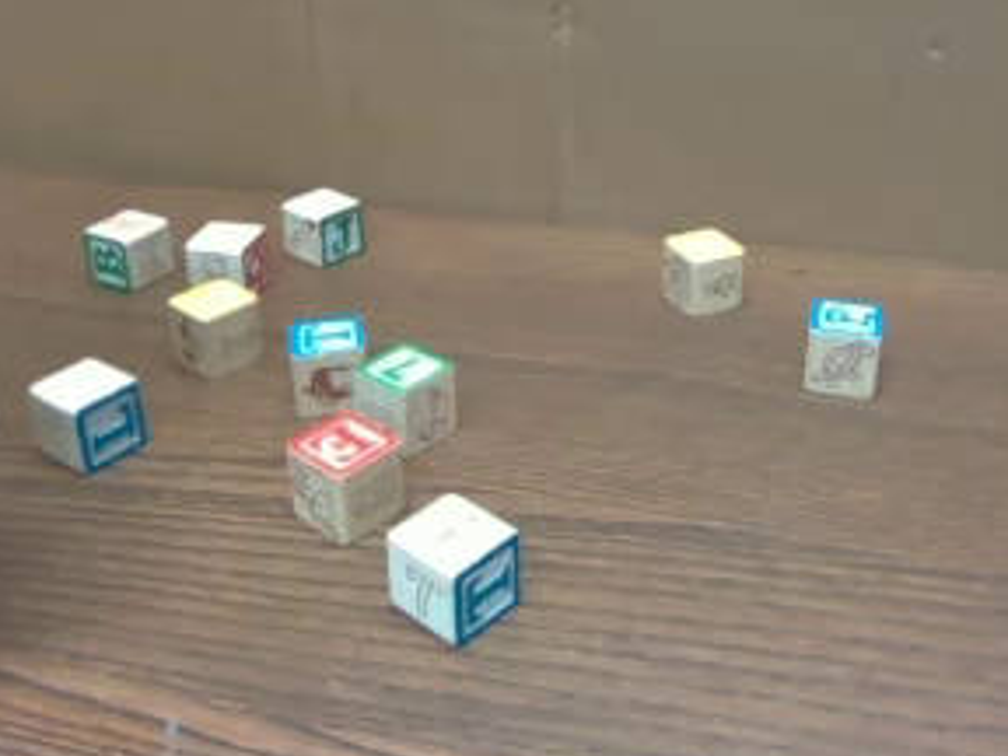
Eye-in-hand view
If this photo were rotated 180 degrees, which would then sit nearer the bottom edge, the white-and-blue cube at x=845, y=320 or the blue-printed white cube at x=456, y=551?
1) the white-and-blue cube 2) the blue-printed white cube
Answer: 1
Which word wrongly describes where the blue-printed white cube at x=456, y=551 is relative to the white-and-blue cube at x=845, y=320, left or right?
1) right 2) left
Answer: 1
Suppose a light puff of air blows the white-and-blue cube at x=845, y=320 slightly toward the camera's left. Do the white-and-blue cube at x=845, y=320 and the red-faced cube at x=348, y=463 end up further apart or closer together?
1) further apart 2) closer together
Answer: 2
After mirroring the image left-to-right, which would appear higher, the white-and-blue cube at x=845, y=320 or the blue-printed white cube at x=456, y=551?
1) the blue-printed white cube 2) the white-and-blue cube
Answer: 2
